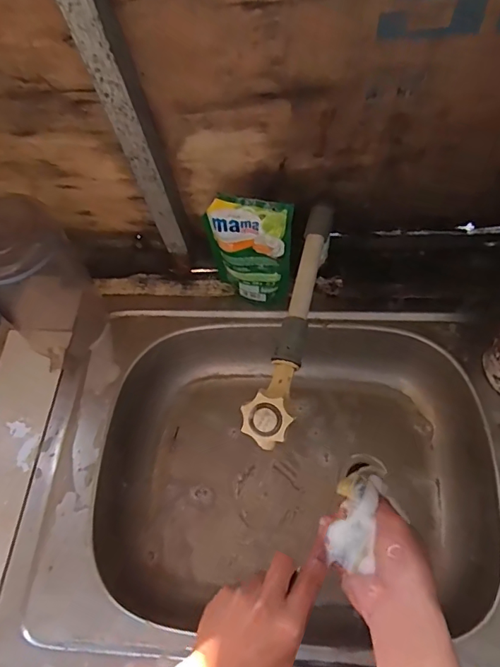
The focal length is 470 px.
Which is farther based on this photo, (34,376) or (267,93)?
(34,376)

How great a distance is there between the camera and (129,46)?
0.42m

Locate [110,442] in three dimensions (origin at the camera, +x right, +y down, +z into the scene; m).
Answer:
(-0.180, 0.141, 0.604)

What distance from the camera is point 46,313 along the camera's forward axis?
688 millimetres

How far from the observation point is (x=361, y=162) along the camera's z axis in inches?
21.84

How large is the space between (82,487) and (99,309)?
25.2 cm

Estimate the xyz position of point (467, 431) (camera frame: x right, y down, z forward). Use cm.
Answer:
(27.5, 12.4, 59.3)

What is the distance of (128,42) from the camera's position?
1.383 ft

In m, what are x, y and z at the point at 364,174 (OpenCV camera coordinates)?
(0.140, -0.194, 0.574)

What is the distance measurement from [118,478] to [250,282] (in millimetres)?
313

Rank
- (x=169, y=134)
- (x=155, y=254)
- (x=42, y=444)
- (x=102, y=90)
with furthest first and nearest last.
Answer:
(x=155, y=254) > (x=42, y=444) > (x=169, y=134) > (x=102, y=90)

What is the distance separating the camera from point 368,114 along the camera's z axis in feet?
1.61

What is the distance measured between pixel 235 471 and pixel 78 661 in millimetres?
282

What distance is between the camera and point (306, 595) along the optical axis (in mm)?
374

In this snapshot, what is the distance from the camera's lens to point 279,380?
493 millimetres

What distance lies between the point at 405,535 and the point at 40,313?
561mm

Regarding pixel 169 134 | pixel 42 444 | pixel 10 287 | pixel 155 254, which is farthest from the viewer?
pixel 155 254

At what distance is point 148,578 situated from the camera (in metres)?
0.57

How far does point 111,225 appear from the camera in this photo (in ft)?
2.27

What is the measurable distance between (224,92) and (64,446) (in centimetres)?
45.6

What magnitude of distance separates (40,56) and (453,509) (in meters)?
0.69

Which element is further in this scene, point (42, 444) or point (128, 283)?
point (128, 283)

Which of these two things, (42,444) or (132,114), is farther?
(42,444)
